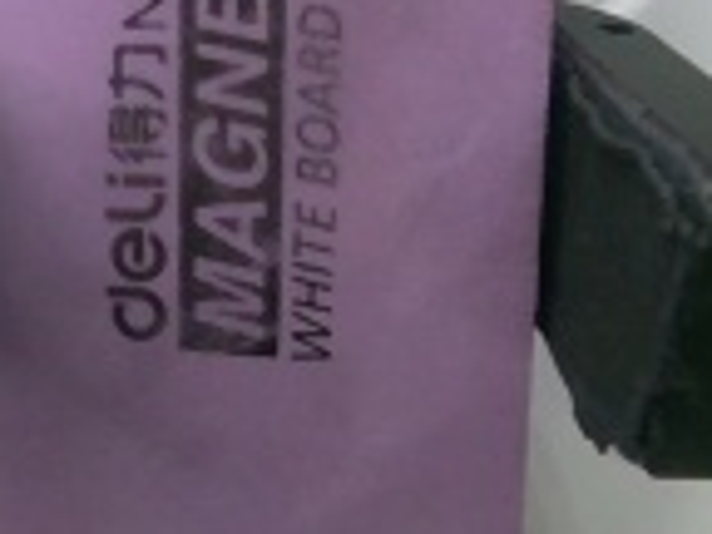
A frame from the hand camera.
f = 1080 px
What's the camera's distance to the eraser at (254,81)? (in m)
approximately 0.095 metres
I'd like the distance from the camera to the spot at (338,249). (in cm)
approximately 9.9 centimetres
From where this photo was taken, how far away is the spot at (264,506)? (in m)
approximately 0.106 metres
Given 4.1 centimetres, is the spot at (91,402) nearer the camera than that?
no
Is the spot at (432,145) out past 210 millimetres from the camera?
no
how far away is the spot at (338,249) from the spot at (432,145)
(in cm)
approximately 1.2 centimetres
